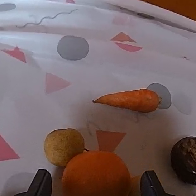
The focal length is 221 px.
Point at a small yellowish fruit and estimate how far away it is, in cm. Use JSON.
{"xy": [64, 146], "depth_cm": 13.5}
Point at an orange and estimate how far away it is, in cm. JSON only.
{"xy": [95, 180], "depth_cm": 11.3}
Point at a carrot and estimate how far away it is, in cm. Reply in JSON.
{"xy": [128, 100], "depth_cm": 19.1}
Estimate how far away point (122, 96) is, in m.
0.191
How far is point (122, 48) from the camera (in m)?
0.211
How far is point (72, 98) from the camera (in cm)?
18.8
